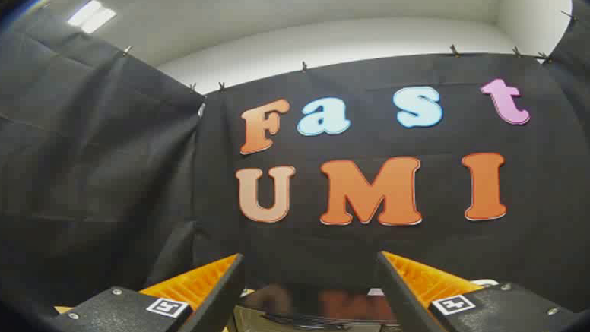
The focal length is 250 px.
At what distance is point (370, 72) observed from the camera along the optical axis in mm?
993

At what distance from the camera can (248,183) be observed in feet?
3.754

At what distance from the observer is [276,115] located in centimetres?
115.0

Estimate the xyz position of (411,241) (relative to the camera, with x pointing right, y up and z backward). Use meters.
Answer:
(0.418, -0.315, -0.789)

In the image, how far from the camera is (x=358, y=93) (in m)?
0.998

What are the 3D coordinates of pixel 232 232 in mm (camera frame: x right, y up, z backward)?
(-306, -363, -1136)

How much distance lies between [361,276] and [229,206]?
70.7 centimetres

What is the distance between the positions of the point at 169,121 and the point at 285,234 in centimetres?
83.7

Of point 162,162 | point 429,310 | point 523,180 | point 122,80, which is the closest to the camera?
point 429,310

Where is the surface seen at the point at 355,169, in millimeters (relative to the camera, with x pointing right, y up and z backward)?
(232, -16, -939)

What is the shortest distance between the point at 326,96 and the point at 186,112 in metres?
0.745

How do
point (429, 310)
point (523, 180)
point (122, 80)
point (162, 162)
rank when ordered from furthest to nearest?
1. point (162, 162)
2. point (122, 80)
3. point (523, 180)
4. point (429, 310)

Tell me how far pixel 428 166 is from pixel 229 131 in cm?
96.8

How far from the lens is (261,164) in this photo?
1.132 m

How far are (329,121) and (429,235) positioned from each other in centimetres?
65.9

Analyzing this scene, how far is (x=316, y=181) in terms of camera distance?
0.999m

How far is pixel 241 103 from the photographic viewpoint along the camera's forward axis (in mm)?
1268

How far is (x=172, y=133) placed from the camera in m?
1.136

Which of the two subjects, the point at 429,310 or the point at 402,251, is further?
the point at 402,251

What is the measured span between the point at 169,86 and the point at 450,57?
4.425 ft

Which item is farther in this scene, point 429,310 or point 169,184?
point 169,184

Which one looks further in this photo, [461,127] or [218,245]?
[218,245]

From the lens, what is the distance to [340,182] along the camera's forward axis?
95.4 centimetres
